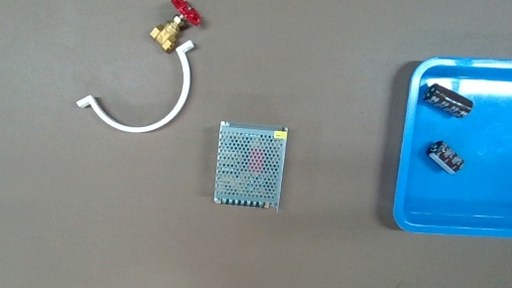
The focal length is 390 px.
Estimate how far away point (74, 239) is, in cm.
64.9
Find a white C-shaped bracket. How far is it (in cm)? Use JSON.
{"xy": [87, 101], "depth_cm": 58.5}
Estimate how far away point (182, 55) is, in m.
0.568
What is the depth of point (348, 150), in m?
0.607
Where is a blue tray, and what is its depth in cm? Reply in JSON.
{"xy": [477, 201], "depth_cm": 61.2}
